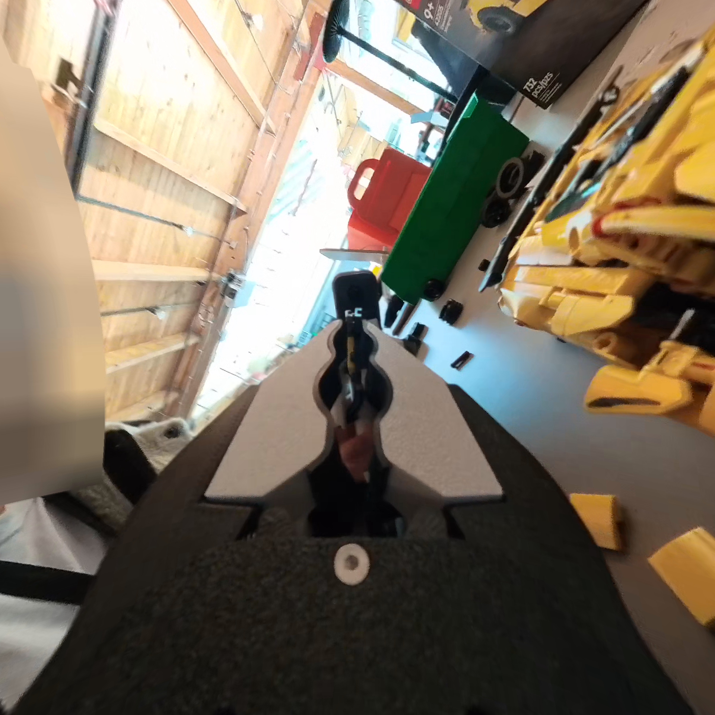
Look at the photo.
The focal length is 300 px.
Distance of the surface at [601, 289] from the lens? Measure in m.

About 0.092 metres.

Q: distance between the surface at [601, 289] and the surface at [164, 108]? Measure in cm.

About 433.5 centimetres.

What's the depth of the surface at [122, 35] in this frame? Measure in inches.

About 93.2 inches.

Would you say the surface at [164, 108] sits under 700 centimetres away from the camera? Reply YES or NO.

YES.

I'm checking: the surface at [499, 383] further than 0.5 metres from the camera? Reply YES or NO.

NO.

